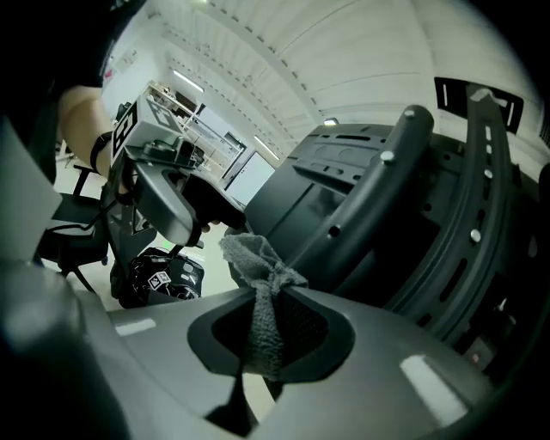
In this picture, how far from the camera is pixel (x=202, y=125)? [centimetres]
355.2 centimetres
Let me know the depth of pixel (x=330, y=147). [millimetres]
239 millimetres
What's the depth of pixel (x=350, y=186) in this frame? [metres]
0.168 metres
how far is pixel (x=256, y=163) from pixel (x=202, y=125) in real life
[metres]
3.514 metres
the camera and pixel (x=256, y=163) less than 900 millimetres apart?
nope
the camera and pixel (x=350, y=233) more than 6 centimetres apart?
yep
